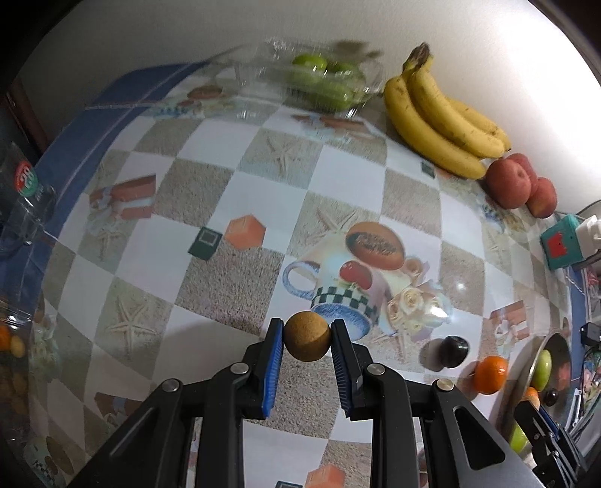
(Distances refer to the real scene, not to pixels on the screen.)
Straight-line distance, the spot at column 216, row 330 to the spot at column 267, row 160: 15.1 centimeters.
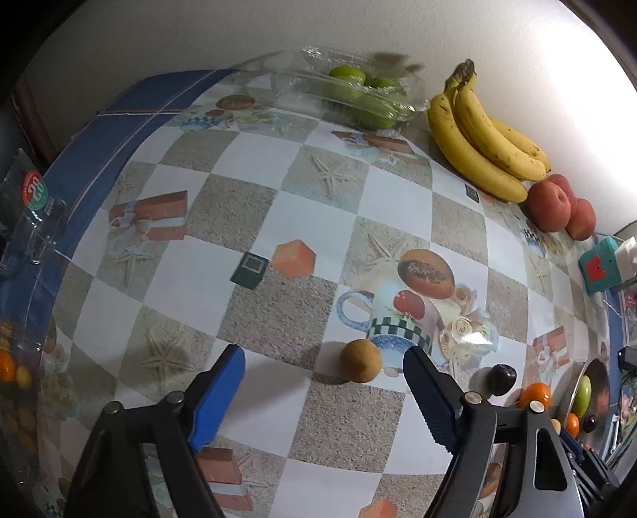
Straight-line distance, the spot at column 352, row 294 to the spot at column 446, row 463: 15.7 centimeters.
